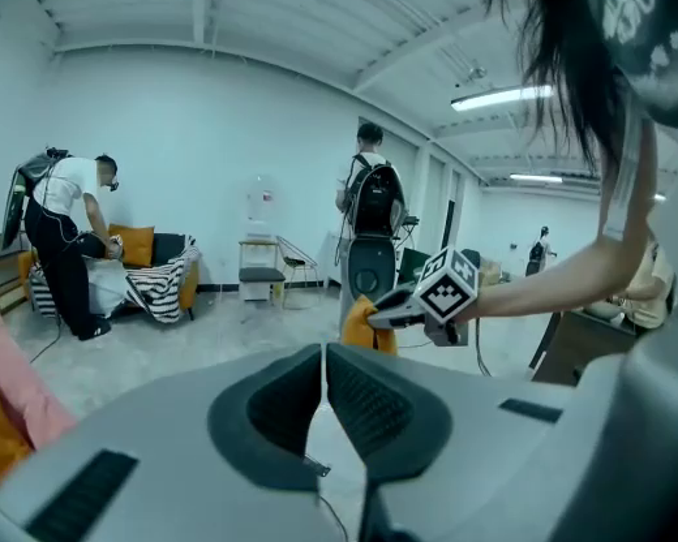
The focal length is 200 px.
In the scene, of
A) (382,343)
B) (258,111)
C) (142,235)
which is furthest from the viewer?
(258,111)

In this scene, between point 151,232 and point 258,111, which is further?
point 258,111

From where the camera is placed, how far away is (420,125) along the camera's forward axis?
2645mm

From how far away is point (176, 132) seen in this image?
124.4cm

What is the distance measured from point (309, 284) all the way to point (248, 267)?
95.1 cm

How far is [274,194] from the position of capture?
1.88 meters

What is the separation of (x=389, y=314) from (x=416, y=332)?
6.045 feet

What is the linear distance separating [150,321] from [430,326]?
1944 millimetres

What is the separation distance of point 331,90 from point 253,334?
9.617 feet

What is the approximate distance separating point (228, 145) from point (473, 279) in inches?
88.88

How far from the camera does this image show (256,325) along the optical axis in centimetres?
158.8

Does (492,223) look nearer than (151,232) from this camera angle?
No

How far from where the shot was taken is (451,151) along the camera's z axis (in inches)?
127.55

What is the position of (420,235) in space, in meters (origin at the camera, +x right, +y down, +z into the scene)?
(1.627, -0.688, 3.734)

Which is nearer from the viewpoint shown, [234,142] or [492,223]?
[234,142]

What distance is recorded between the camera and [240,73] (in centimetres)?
132.2

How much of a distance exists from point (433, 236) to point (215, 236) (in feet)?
13.16

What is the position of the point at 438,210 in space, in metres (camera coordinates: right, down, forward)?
(2.159, -1.255, 3.873)

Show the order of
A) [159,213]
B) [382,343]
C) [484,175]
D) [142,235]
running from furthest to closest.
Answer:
[484,175], [159,213], [142,235], [382,343]

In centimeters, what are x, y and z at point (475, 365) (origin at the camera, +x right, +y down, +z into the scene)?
(117.9, 83.6, 147.6)

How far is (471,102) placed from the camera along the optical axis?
4.920 feet

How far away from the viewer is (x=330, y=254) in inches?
100.55

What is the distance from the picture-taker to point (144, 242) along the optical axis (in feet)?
4.16
